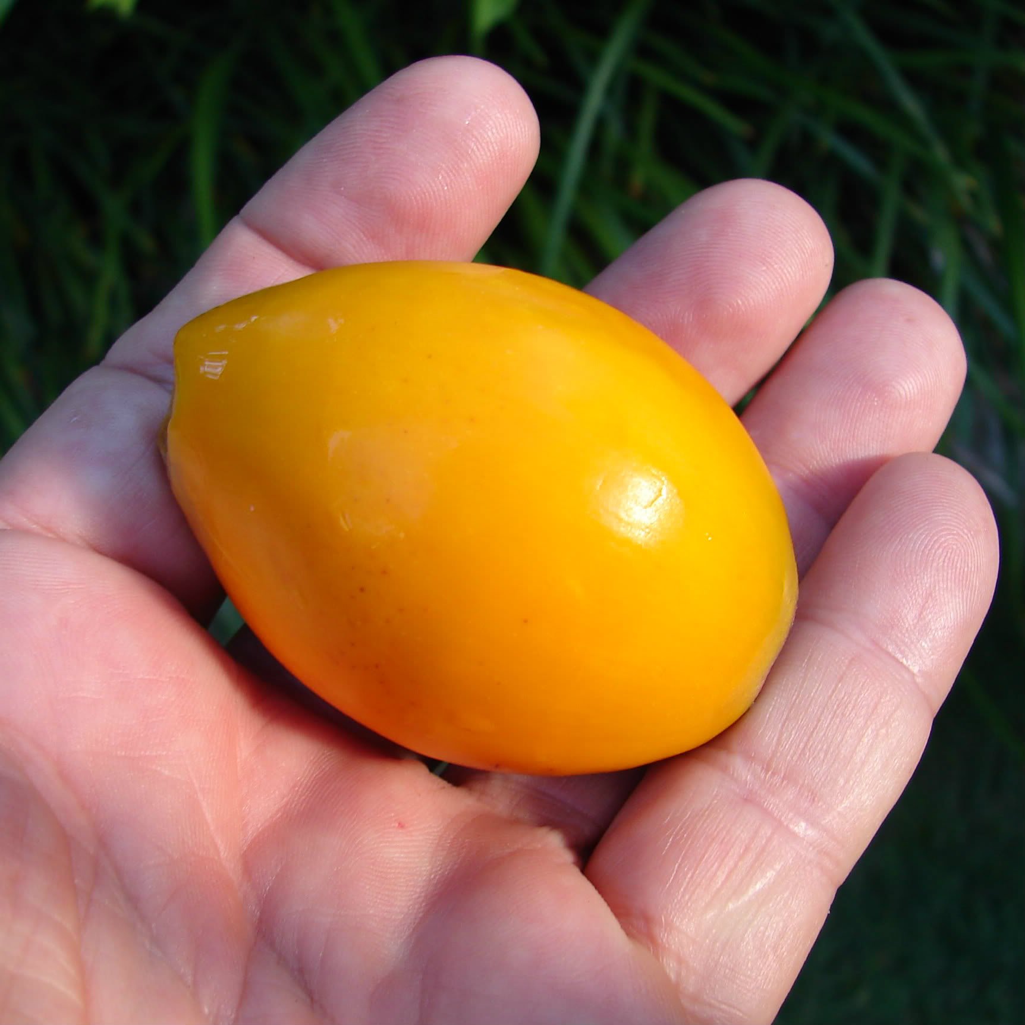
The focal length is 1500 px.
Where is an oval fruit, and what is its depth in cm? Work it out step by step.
Position in the image: (484, 513)
Edges: (176, 355), (771, 662)
Apparent span = √((771 − 176)² + (662 − 355)²) = 670 px
Actual span ≈ 6.6 cm
Distance = focal length × actual span ÷ apparent span = 1500 × 6.6 ÷ 670 = 14.8 cm
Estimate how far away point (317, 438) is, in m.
0.146
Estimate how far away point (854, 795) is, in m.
0.159
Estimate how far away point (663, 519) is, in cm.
14.6
